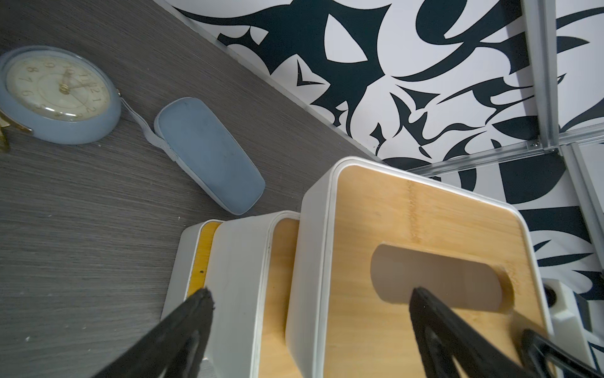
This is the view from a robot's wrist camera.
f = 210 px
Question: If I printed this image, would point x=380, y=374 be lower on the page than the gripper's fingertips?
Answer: Yes

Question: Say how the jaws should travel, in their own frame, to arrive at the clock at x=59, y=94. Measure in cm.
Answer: Left by 23.8 cm, up by 6.6 cm and forward by 15.3 cm

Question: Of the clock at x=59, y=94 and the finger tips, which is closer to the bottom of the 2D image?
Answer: The finger tips

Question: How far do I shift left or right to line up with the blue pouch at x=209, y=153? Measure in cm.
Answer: Left by 14.1 cm

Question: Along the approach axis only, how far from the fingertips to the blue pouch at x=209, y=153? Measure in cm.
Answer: 22.5 cm

